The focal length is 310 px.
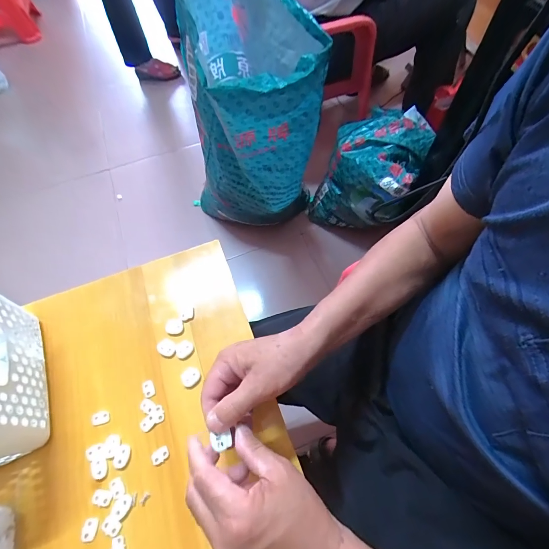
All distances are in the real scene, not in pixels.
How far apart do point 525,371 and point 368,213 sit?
0.746 m

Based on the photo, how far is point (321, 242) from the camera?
1.139 metres

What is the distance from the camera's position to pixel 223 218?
3.392 feet

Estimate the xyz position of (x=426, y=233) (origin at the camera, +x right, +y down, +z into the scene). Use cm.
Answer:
(17.9, -4.8, 35.9)

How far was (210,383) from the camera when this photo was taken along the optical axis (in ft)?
1.000

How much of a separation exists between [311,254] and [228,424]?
35.90 inches

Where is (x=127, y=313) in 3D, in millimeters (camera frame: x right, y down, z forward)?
(-207, 55, 440)

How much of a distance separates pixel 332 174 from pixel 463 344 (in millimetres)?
742

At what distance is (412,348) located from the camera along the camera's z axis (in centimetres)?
37.6

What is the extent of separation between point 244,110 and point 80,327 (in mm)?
459

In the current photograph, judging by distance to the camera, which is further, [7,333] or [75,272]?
[75,272]

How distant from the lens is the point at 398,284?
0.359 meters

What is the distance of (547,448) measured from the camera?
21.4 centimetres

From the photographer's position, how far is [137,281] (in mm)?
454

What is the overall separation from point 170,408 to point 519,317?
14.37 inches

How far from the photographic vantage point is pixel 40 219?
1.277m

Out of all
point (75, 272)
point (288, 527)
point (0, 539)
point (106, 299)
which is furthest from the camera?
point (75, 272)

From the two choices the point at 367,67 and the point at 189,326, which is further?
the point at 367,67

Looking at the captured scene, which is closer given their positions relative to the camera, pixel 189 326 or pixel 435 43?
pixel 189 326

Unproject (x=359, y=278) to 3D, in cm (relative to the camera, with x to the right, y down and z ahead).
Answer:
(9.8, 0.5, 35.0)

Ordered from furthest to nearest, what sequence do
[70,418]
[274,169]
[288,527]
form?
[274,169] > [70,418] > [288,527]

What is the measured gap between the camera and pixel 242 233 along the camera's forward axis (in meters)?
1.031

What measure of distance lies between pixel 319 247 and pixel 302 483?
94.3 centimetres
